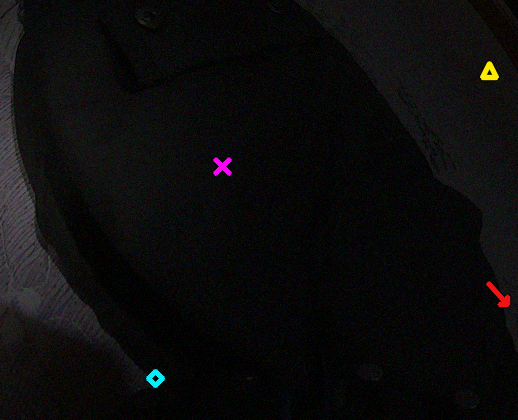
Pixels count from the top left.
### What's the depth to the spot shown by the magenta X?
0.127 m.

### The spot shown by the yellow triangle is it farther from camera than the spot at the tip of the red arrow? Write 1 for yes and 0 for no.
1

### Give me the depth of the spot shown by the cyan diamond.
0.106 m.

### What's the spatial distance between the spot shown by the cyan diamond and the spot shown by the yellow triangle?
2.254 m.

